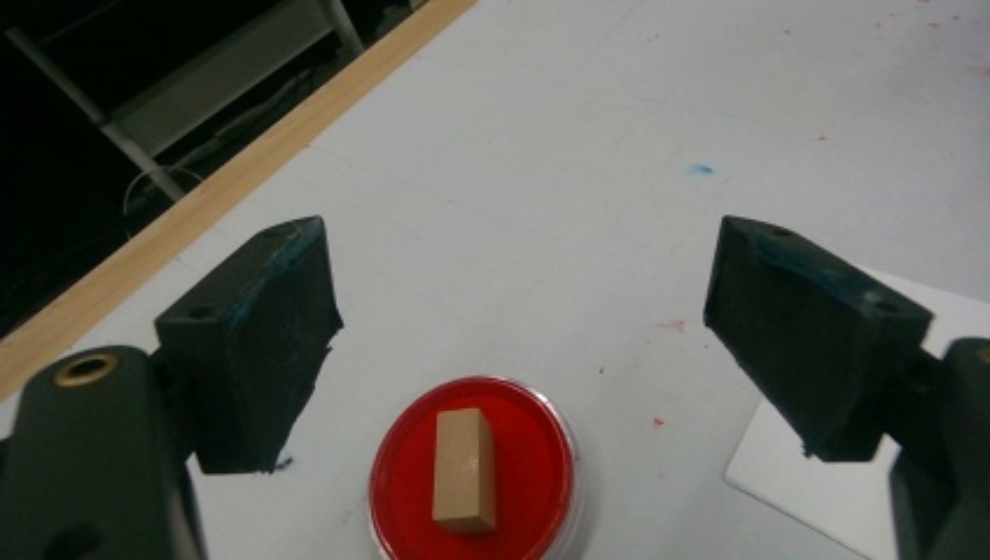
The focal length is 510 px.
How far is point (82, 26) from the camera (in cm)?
126.3
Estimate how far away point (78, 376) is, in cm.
6.5
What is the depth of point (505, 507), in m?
0.172
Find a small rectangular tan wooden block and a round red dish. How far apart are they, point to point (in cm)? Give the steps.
Small rectangular tan wooden block: pixel (465, 449), depth ≈ 16.2 cm
Round red dish: pixel (533, 451), depth ≈ 18.1 cm
Difference in the image plane ≈ 2.4 cm
Depth difference = 18.1 − 16.2 = 1.9 cm
Straight-line distance = √(difference in the image plane² + depth difference²) = √(2.4² + 1.9²) = 3.1 cm
